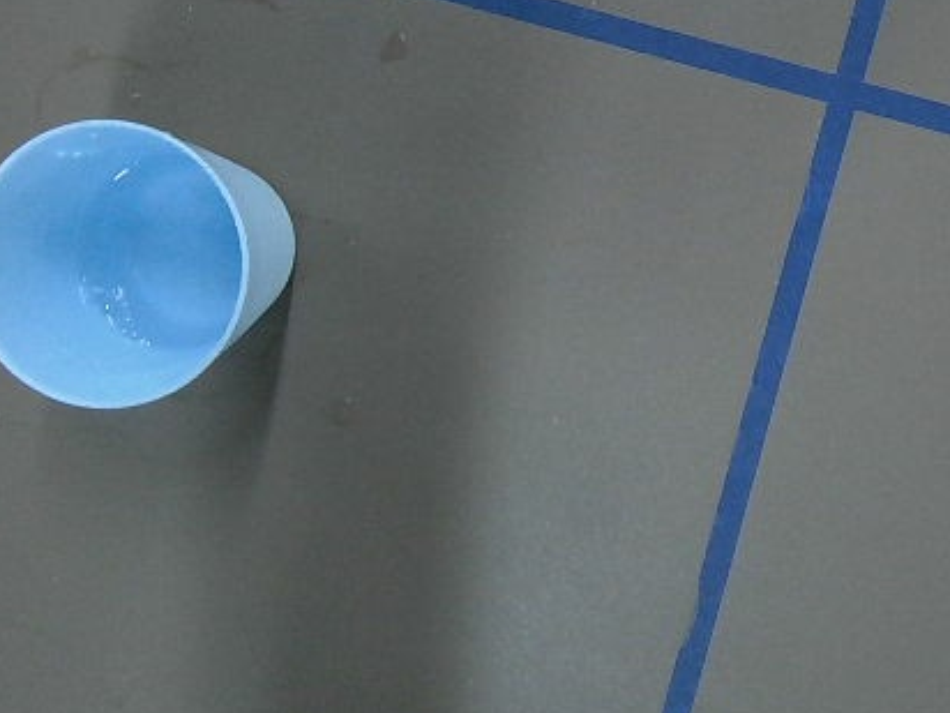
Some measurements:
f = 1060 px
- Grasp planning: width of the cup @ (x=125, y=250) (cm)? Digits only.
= 8.0
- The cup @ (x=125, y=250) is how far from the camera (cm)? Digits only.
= 35.7
